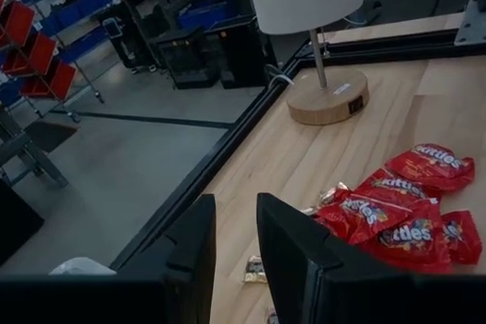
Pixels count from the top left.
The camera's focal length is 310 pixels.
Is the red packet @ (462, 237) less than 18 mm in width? nope
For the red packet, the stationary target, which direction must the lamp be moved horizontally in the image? right
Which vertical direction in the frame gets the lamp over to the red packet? down
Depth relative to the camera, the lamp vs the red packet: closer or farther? farther
